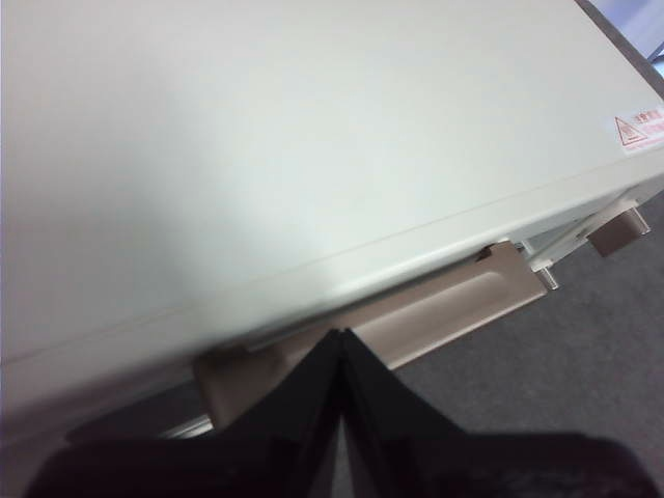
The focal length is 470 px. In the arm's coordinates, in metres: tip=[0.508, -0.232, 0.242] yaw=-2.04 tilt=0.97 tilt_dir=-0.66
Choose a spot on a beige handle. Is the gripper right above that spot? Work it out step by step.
Beige handle: at (435, 311)
Spot straight below the gripper: (324, 387)
Offset right in the image ≈ 0.044 m
Offset up in the image ≈ 0.035 m
Image right, in the arm's axes = (cos(yaw), sin(yaw)) = (cos(-2.04), sin(-2.04)) = (-0.452, -0.892)
Image up, in the arm's axes = (-sin(yaw), cos(yaw)) = (0.892, -0.452)
Move = offset right · image right + offset up · image up = 0.044 · (-0.452, -0.892) + 0.035 · (0.892, -0.452) = (0.011, -0.055) m
Target = tip + move = (0.508, -0.232) + (0.011, -0.055) = (0.519, -0.287) m
Length of the move = √(0.011² + (-0.055)²) = 0.056 m
Lined up (within 0.02 m)? 0.056 ≥ 0.02, so no
